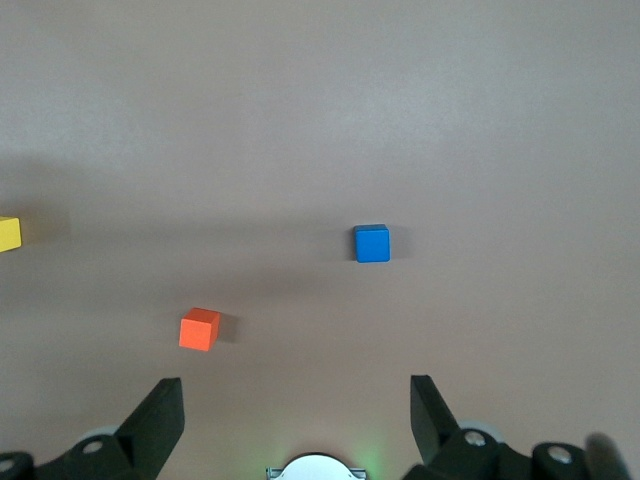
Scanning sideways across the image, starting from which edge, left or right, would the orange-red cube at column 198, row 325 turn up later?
right
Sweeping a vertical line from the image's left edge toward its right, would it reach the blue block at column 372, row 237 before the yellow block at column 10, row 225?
no
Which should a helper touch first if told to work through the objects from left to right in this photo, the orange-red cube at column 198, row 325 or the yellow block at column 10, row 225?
the yellow block
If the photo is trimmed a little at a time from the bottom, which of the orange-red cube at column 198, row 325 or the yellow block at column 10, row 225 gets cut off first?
the orange-red cube
